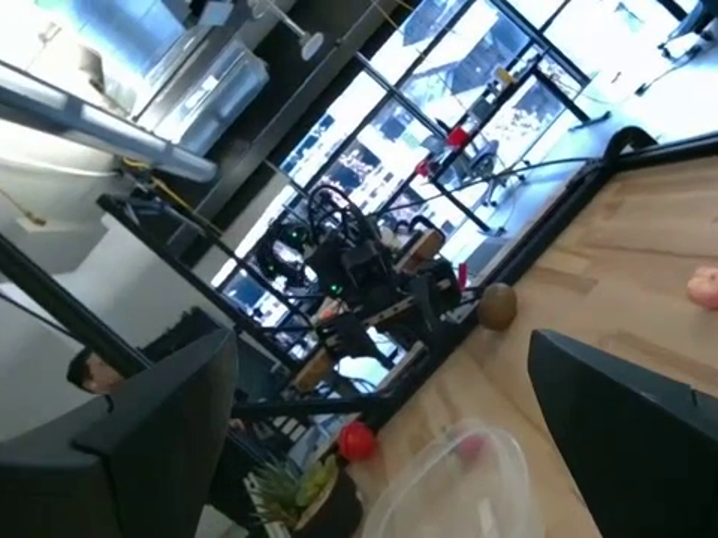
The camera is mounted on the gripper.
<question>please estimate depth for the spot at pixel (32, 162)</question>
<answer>I'd estimate 297 centimetres.</answer>
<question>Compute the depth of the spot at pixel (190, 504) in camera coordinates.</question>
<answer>The spot at pixel (190, 504) sits about 8 centimetres away.</answer>
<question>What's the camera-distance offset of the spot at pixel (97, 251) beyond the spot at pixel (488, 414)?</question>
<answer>Around 315 centimetres, I think.</answer>
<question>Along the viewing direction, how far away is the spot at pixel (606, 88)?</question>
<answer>That's 376 centimetres.</answer>
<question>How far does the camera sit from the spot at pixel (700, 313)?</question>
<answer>Close to 38 centimetres.</answer>
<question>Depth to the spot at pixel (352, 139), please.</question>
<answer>Approximately 397 centimetres.</answer>
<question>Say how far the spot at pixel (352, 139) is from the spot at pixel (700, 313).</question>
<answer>Around 377 centimetres, point to point.</answer>
